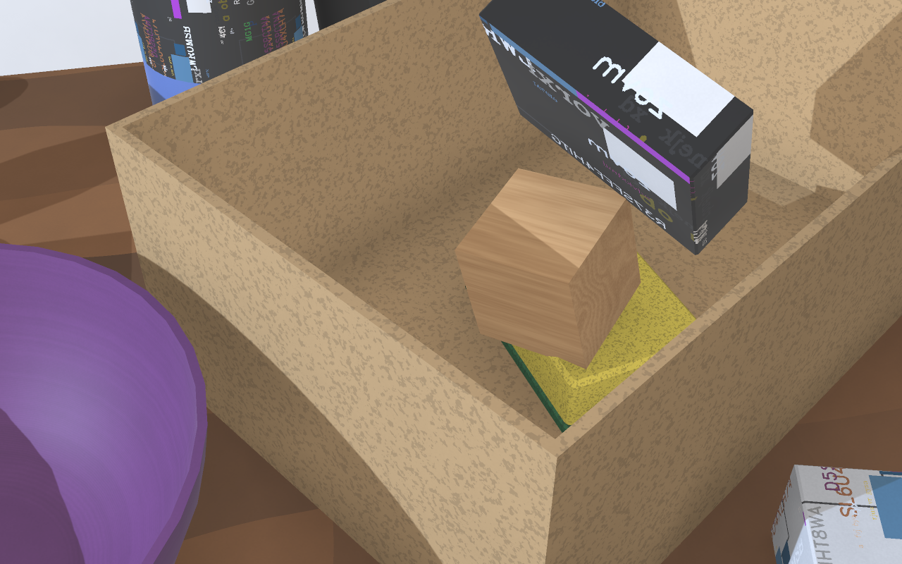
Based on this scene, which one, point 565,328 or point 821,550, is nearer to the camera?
point 821,550

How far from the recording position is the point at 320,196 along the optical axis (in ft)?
1.462

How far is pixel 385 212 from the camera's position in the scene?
48.4 cm

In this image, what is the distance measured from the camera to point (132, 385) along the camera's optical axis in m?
0.374

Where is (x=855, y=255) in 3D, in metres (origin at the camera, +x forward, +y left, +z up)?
(0.359, -0.138, 0.009)

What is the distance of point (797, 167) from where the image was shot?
0.524 m

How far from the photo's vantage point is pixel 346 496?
35.9cm

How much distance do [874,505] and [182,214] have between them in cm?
24.4

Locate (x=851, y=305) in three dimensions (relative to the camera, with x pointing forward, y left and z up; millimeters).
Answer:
(388, -148, -9)

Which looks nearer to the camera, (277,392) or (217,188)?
(277,392)

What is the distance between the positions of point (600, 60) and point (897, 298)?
0.660 ft

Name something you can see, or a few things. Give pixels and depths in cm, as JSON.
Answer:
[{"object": "cube", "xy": [551, 266], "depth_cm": 36.5}]

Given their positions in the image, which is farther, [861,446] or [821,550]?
[861,446]

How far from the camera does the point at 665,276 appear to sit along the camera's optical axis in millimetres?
476

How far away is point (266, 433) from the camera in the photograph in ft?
1.267

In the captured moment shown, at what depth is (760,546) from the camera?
14.69 inches

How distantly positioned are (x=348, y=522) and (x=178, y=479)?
63 mm

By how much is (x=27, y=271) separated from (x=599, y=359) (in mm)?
211
